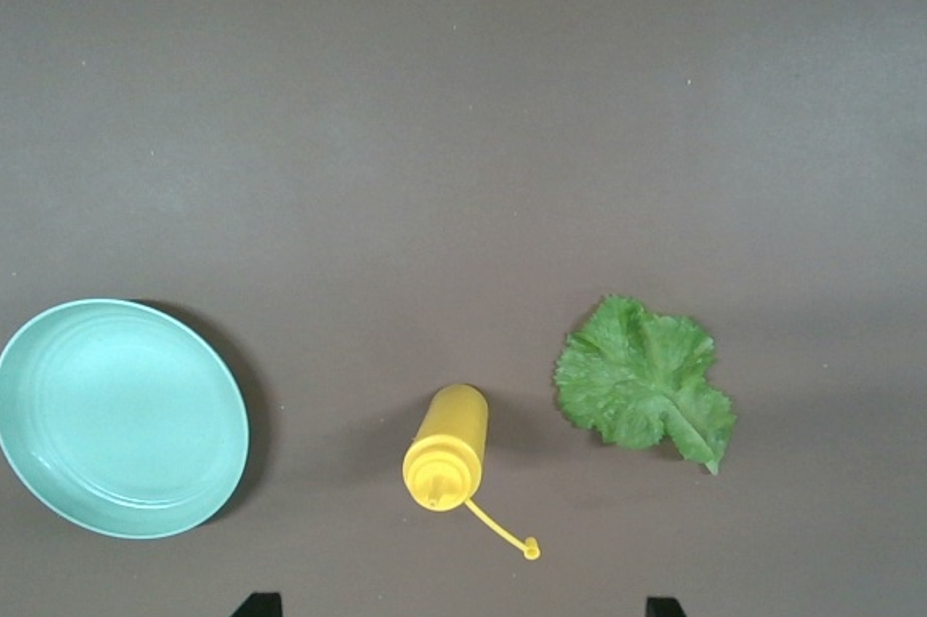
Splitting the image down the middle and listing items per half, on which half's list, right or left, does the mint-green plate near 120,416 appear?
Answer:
left
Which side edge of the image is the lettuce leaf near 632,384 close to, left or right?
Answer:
right
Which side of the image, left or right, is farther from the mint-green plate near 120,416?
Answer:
right
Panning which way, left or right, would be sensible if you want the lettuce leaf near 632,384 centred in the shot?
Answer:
right
